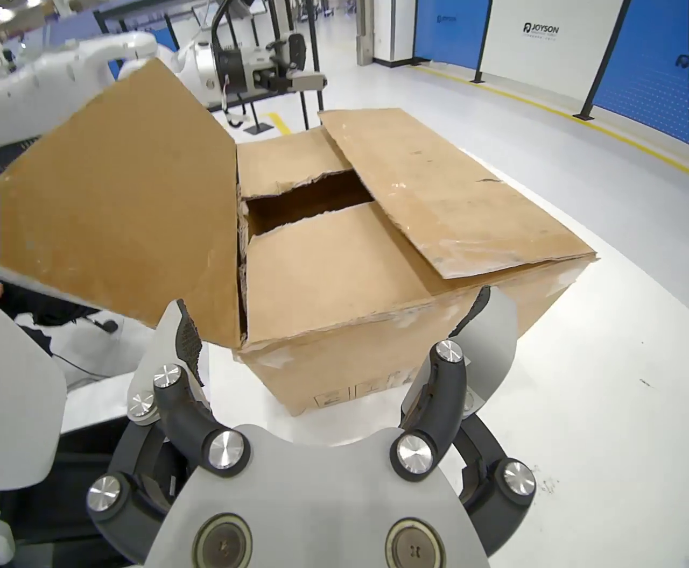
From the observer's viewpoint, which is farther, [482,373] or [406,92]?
[406,92]

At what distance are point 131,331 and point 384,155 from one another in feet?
4.458

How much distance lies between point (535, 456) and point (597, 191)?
6.685 feet

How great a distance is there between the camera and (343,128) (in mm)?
320

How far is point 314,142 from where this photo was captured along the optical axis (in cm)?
33.1

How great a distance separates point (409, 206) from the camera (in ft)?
0.657

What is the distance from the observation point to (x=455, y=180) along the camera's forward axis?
0.730 feet

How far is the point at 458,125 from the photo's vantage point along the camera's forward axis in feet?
7.279

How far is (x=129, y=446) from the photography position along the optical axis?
0.232 ft

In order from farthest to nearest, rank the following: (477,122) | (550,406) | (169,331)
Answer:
1. (477,122)
2. (550,406)
3. (169,331)

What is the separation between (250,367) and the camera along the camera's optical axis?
16.8 cm

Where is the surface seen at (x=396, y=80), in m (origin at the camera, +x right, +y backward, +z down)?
(0.864, -3.239, -2.552)

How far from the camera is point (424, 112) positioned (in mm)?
2465

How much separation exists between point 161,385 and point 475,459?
9.6 centimetres

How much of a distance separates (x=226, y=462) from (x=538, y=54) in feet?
12.107

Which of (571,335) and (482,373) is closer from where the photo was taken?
(482,373)

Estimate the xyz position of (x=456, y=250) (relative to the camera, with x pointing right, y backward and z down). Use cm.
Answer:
(8.0, -16.3, -1.6)

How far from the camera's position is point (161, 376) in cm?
7.7

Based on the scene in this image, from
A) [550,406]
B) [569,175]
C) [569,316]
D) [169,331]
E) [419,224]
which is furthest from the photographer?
[569,175]

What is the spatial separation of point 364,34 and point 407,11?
0.656 m

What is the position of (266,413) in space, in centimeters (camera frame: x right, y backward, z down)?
(-6.9, -27.2, 14.6)

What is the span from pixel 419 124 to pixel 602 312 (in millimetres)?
328

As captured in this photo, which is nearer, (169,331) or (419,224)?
(169,331)
